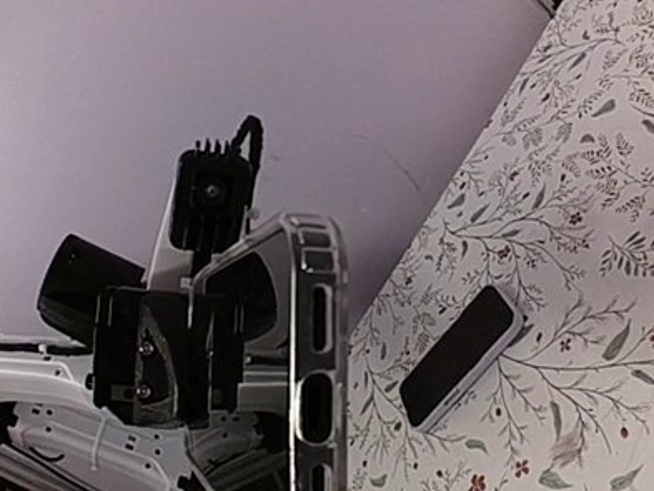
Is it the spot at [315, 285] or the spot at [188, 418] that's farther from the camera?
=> the spot at [188, 418]
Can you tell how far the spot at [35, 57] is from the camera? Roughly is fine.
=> 0.63 metres
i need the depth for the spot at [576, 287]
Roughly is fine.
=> 0.44 metres
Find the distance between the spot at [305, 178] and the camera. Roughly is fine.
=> 0.76 metres
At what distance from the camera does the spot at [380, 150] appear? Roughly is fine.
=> 0.77 metres
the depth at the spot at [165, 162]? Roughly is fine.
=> 0.70 metres
